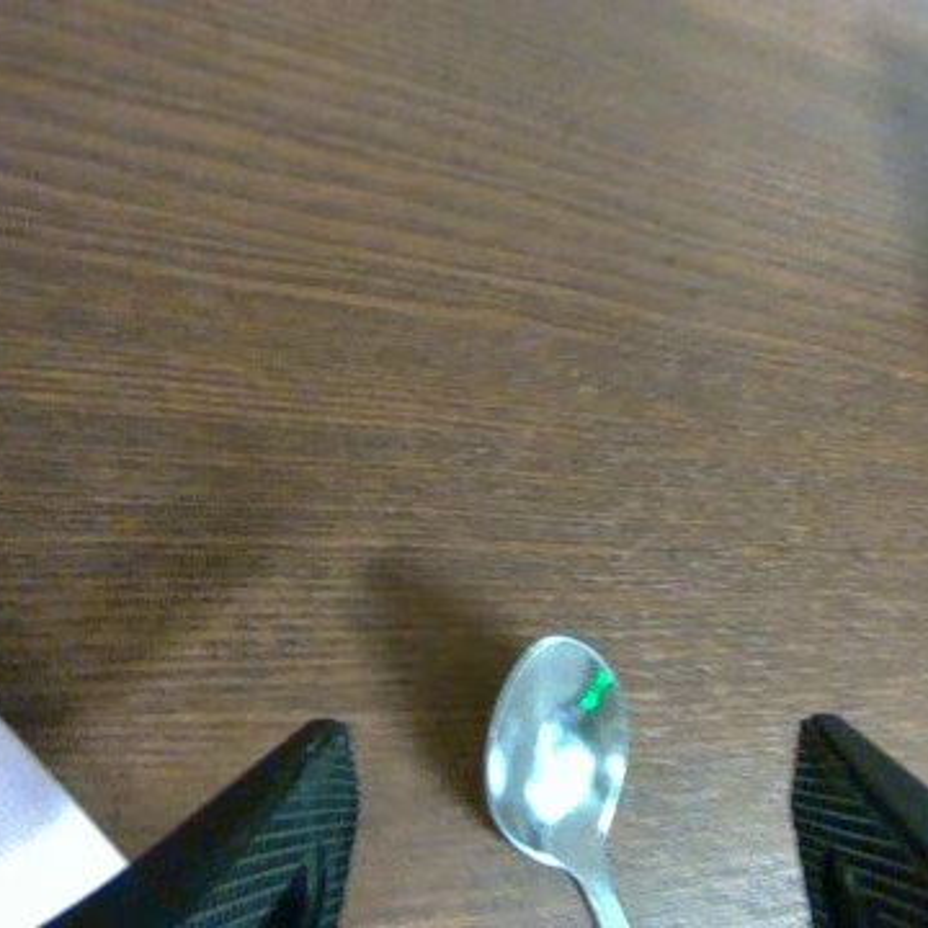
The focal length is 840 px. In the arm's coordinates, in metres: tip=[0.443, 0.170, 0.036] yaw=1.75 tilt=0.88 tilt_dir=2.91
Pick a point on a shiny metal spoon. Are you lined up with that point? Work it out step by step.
Shiny metal spoon: pixel (558, 738)
Where the gripper would land if lowered vertically: (444, 759)
Gap right in the picture ~ 0.016 m
Gap up in the picture ~ 0.003 m
Picture right, in the arm's axes = (cos(yaw), sin(yaw)) = (cos(1.75), sin(1.75)) = (-0.178, 0.984)
Picture up, in the arm's axes = (-sin(yaw), cos(yaw)) = (-0.984, -0.178)
Move = gap right * picture right + gap up * picture up = 0.016 * (-0.178, 0.984) + 0.003 * (-0.984, -0.178) = (-0.006, 0.015) m
New position = tip + move = (0.443, 0.170) + (-0.006, 0.015) = (0.437, 0.185) m
Distance to move = sqrt((-0.006)**2 + 0.015**2) = 0.016 m
Lined up (within 0.02 m)? 0.016 < 0.02, so yes
